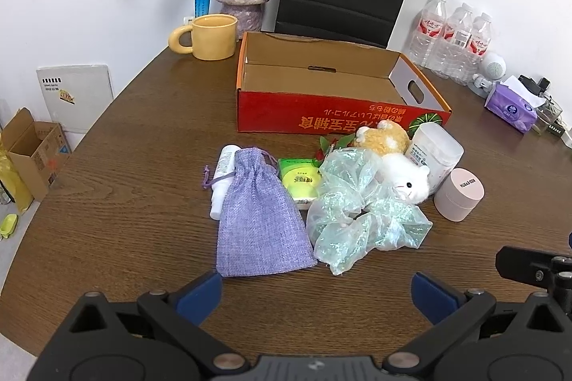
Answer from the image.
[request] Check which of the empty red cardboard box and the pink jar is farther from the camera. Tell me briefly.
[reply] Probably the empty red cardboard box.
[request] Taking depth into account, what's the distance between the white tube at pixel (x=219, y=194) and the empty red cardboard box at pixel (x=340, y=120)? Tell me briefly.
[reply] approx 20.7 centimetres
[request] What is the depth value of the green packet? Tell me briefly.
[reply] 34.0 centimetres, roughly.
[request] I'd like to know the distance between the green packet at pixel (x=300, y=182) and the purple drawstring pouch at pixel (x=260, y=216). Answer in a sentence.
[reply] It comes to 6.5 centimetres.
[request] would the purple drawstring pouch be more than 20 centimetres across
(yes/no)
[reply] no
